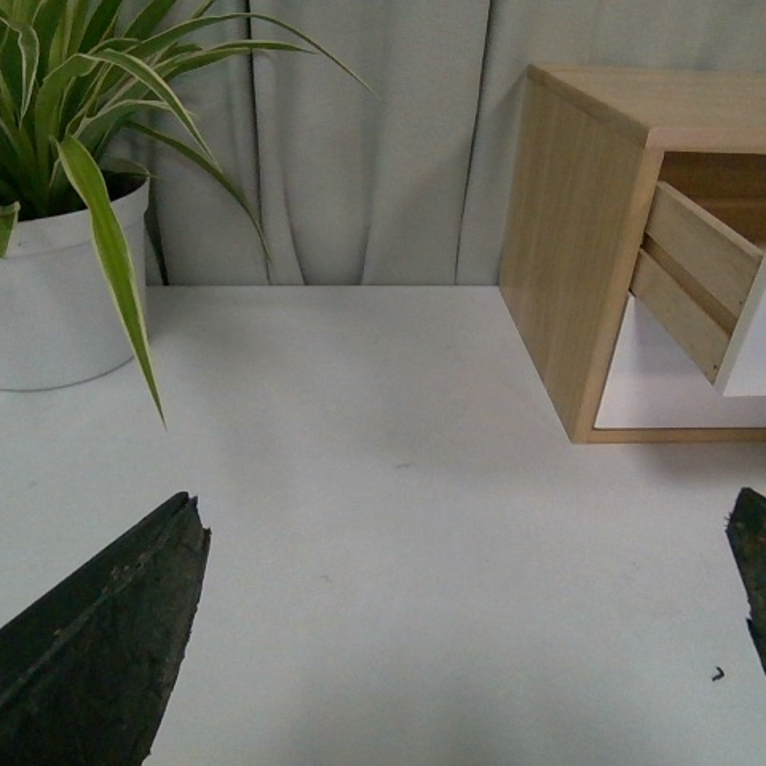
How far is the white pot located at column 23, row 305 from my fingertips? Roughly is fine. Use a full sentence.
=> From the fingertips, the distance to the white pot located at column 23, row 305 comes to 16 inches.
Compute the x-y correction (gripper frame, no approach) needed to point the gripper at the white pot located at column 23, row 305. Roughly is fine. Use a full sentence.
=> The gripper should go 10 inches to the left and 4 inches down.
